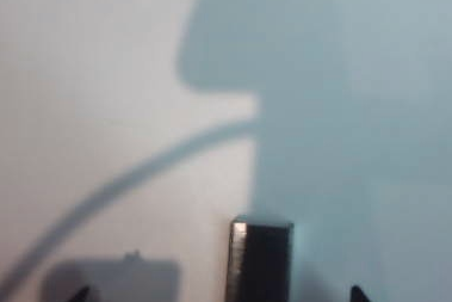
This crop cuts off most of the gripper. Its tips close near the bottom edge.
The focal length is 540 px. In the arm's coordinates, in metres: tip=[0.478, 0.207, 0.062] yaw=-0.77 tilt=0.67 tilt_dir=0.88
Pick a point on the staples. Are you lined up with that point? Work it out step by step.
Staples: pixel (258, 285)
Where the gripper would land if lowered vertically: (233, 280)
Offset right in the picture ≈ 0.005 m
Offset up in the picture ≈ -0.001 m
Picture right, in the arm's axes = (cos(yaw), sin(yaw)) = (cos(-0.77), sin(-0.77)) = (0.718, -0.696)
Picture up, in the arm's axes = (-sin(yaw), cos(yaw)) = (0.696, 0.718)
Move = offset right * picture right + offset up * picture up = 0.005 * (0.718, -0.696) + (-0.001) * (0.696, 0.718) = (0.003, -0.004) m
New position = tip + move = (0.478, 0.207) + (0.003, -0.004) = (0.481, 0.203) m
Distance to move = sqrt(0.003^2 + (-0.004)^2) = 0.005 m
Lined up (within 0.02 m)? 0.005 < 0.02, so yes
